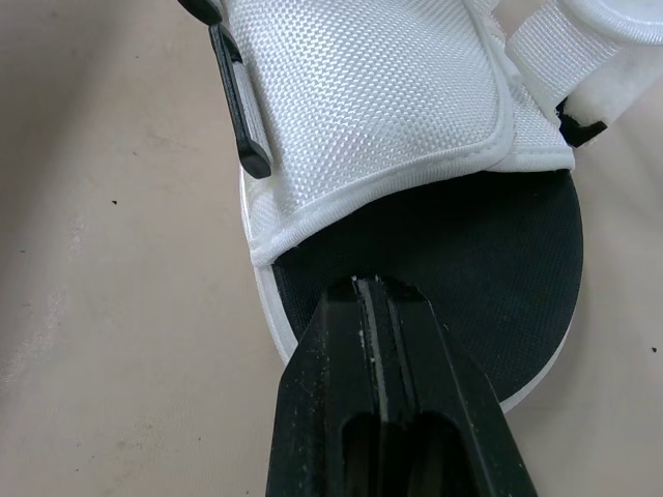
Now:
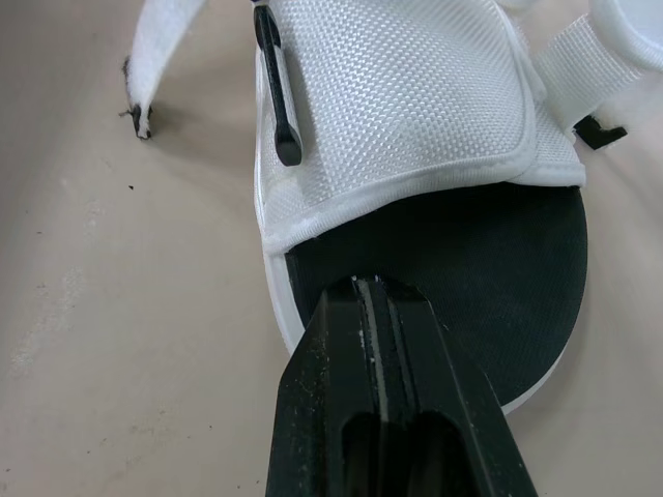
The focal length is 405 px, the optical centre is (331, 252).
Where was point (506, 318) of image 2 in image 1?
[497, 312]
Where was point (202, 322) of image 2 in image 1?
[189, 333]
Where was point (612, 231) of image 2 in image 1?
[608, 218]
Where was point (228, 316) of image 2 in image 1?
[215, 325]
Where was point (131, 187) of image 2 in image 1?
[114, 202]
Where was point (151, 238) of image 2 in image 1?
[136, 251]
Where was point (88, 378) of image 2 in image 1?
[75, 395]
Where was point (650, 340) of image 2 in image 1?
[651, 327]
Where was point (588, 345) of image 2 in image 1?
[587, 335]
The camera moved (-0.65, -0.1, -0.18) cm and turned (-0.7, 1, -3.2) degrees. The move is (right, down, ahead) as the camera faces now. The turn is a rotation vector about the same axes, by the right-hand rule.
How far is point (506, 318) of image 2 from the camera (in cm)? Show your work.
Same point in image 1: (497, 312)
Lens distortion: small
With the camera's turn undone = (497, 312) rotated by (0.7, -1, 3.2) degrees = (485, 315)
Disparity in x = 485 − 506 = -21 px
Pixels from centre = 485 − 331 = 154 px
Depth = (focal length × move right − pixels from centre × move ahead) / disparity = (405 × (-0.65) − 154 × (-0.18)) / (-21) = (-263.25 − (-27.72)) / (-21) = -235.53 / (-21) = 11.2 cm
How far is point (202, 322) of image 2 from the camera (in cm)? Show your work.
Same point in image 1: (189, 333)
Lens distortion: small
With the camera's turn undone = (189, 333) rotated by (0.7, -1, 3.2) degrees = (177, 320)
Disparity in x = 177 − 202 = -25 px
Pixels from centre = 177 − 331 = -154 px
Depth = (focal length × move right − pixels from centre × move ahead) / disparity = (405 × (-0.65) − (-154) × (-0.18)) / (-25) = (-263.25 − 27.72) / (-25) = -290.97 / (-25) = 11.6 cm
